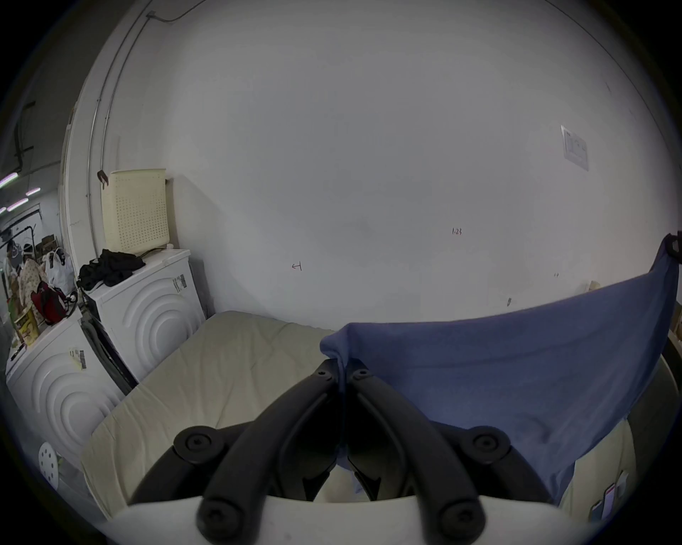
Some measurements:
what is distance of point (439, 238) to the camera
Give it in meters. Point (439, 238) sits about 0.698 meters away.
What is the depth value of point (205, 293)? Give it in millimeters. 1104 millimeters from the camera.
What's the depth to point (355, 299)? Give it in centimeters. Estimated at 86.4 centimeters.
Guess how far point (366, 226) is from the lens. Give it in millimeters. I'd estimate 746 millimeters.
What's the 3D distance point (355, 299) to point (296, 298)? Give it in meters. I'd say 0.277 meters.
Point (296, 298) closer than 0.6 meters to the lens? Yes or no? no
